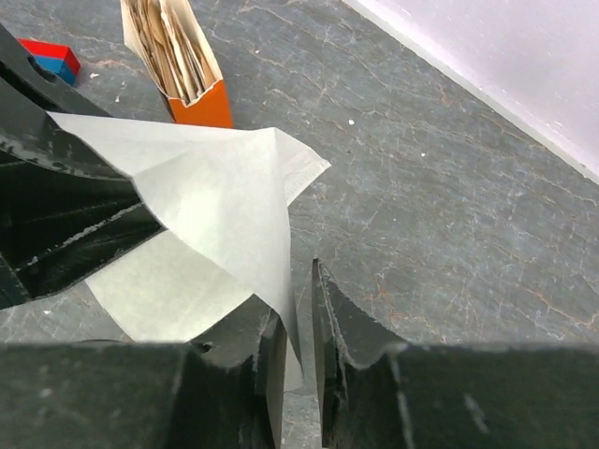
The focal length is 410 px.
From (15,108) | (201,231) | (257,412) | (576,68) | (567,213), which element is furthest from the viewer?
(567,213)

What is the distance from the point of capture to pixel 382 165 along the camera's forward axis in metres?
0.49

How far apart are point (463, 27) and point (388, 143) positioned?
0.591 feet

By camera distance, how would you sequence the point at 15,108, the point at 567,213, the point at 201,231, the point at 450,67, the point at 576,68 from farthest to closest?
the point at 450,67 > the point at 567,213 > the point at 576,68 > the point at 201,231 > the point at 15,108

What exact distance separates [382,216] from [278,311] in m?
0.39

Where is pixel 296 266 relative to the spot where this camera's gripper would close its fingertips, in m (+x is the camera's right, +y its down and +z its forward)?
(-0.004, 0.029, 0.296)

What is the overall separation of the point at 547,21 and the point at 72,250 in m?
0.52

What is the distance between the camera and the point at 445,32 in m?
0.53

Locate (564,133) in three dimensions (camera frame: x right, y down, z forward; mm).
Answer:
(345, -119, 518)

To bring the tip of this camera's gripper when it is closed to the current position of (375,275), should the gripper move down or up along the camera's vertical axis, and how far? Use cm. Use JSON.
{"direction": "down", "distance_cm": 3.9}

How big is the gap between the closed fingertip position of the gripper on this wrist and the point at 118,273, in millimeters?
71

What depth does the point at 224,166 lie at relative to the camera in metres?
0.13

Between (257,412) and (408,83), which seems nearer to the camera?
(257,412)

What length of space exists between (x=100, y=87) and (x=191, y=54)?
0.18m

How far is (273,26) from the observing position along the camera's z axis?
1.798 feet

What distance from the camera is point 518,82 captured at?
1.689 ft

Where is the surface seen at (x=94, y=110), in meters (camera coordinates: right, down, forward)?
(-0.065, -0.036, 0.129)

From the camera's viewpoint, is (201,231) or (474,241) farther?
(474,241)

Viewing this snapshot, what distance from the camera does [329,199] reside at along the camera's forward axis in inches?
18.64

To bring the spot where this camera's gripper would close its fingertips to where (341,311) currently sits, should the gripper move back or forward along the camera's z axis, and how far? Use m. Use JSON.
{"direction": "back", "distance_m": 0.055}

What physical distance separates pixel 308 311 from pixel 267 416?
361 millimetres

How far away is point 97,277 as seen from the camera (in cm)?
15.4

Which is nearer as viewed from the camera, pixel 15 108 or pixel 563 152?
pixel 15 108

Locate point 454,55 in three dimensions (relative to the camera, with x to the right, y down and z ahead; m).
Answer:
(0.210, -0.229, 0.544)

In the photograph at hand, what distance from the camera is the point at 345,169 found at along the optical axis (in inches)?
19.21

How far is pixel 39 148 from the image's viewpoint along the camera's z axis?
93mm

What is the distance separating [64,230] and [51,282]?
0.02 meters
